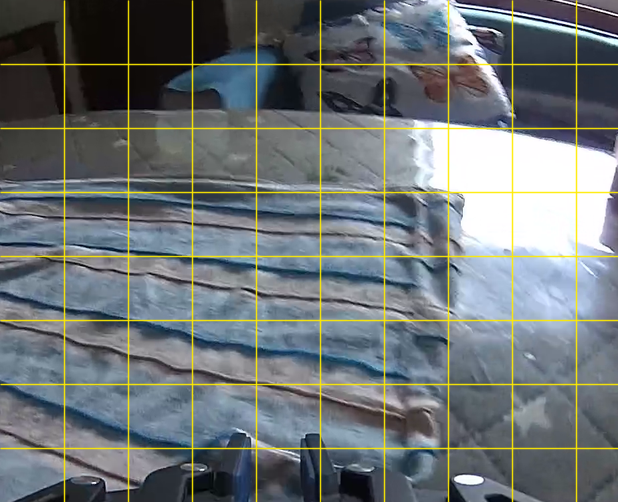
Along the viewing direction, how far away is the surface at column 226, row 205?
0.358 metres.

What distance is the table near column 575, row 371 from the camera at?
Its depth is about 0.213 metres.

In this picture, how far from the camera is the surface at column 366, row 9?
I'd say 1.678 metres.

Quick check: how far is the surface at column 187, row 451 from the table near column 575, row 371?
Roughly 0.183 metres in a straight line.

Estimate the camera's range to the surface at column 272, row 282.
I'd estimate 0.276 metres.

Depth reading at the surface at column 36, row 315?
Approximately 0.260 metres.

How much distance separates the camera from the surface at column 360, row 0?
Estimated at 1.740 metres.

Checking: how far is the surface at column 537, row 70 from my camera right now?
Somewhere near 1.540 metres.

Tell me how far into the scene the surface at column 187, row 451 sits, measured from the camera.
About 0.177 metres.

